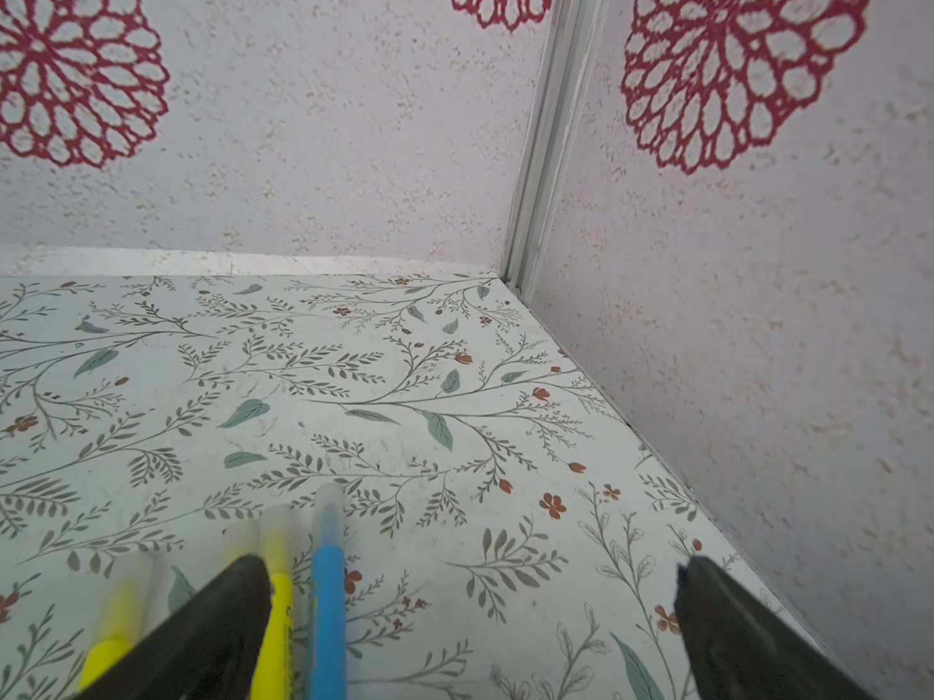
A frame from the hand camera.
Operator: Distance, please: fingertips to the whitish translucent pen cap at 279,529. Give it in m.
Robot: The whitish translucent pen cap at 279,529 sits 0.160 metres from the gripper's fingertips.
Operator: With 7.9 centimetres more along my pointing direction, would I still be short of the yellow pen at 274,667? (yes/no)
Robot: no
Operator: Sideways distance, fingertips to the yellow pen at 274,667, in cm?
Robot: Compared with the fingertips, the yellow pen at 274,667 sits off to the side by 8.0 centimetres left.
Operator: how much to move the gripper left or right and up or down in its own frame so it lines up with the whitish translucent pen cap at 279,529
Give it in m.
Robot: The sideways and vertical offset from the gripper's axis to the whitish translucent pen cap at 279,529 is 0.100 metres left and 0.088 metres down.
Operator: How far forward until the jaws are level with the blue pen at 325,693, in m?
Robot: Along where the gripper points, the separation between its tips and the blue pen at 325,693 is 0.027 metres.
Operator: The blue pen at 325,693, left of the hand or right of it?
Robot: From the hand's current position, the blue pen at 325,693 is to the left.
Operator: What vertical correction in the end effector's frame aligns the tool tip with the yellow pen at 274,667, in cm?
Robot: The up/down move of the end effector in its own frame that lines it up with the yellow pen at 274,667 is 9.4 centimetres down.
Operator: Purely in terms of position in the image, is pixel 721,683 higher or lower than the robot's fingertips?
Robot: Pixel 721,683 is lower in the image.
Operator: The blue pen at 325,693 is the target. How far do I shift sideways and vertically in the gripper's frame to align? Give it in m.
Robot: To line the gripper up with the blue pen at 325,693 in its own frame, it should move 0.059 metres left and 0.099 metres down.
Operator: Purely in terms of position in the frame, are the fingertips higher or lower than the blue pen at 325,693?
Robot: The fingertips are higher in the frame.
